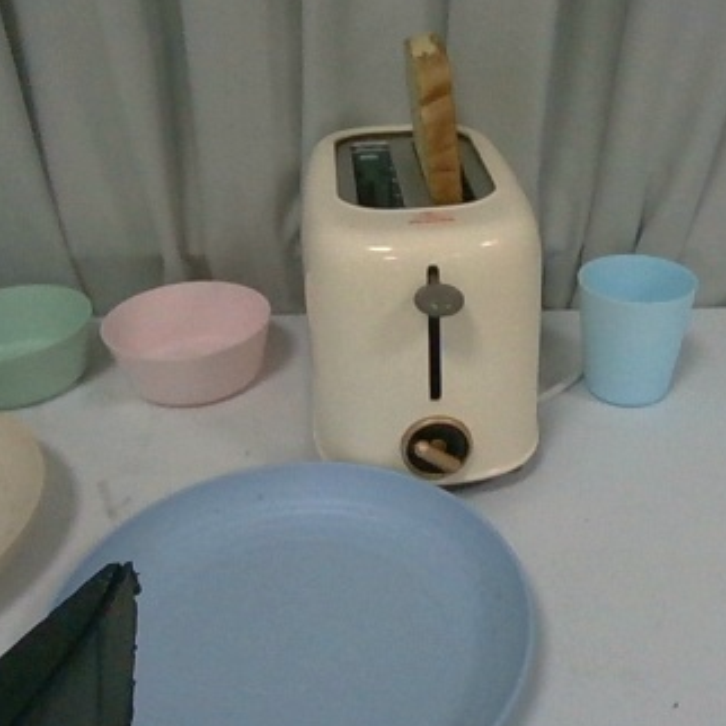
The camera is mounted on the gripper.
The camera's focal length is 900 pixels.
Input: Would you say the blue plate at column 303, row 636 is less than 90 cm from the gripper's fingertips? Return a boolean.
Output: True
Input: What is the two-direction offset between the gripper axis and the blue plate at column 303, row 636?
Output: Left by 5.2 cm and down by 25.6 cm
